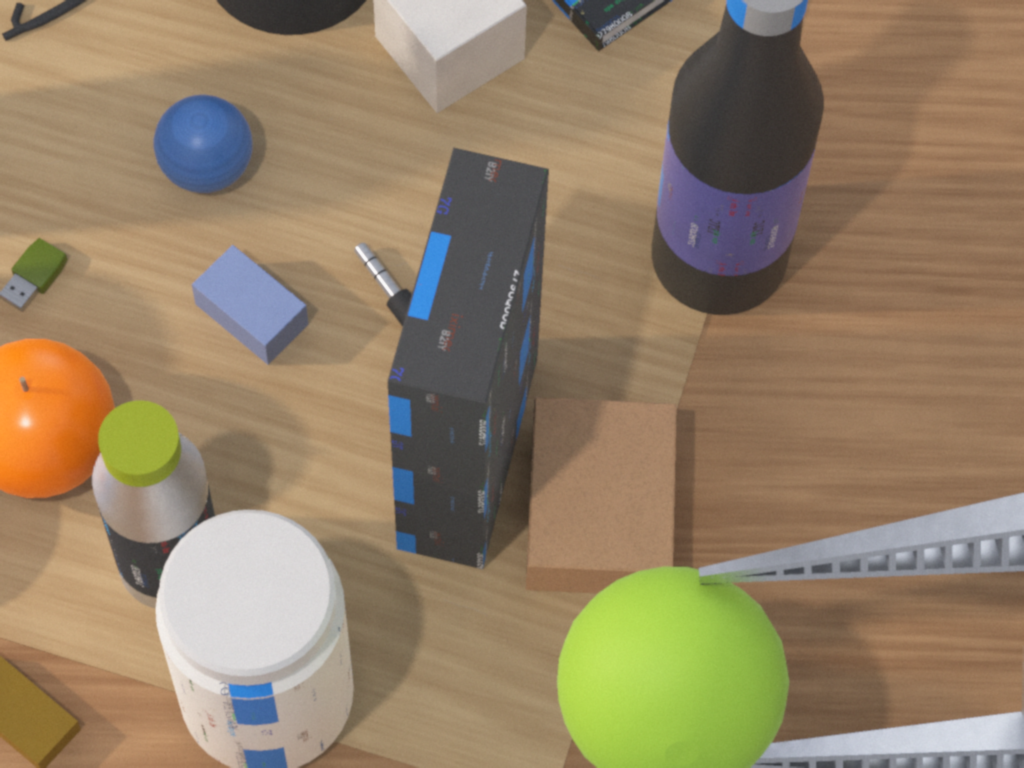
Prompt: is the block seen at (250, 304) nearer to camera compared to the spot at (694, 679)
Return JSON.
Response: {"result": false}

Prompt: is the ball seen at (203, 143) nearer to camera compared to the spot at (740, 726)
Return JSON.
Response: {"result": false}

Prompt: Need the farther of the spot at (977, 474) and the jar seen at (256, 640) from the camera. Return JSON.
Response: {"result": "spot at (977, 474)"}

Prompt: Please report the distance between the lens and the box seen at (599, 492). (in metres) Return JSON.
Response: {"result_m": 1.21}

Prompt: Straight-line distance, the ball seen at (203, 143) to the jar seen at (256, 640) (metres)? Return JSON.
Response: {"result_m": 0.27}

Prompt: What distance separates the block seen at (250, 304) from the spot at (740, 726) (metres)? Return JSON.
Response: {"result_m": 0.32}

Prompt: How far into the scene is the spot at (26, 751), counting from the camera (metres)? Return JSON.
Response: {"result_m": 1.19}

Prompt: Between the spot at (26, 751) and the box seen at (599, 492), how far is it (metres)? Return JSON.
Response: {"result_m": 0.25}

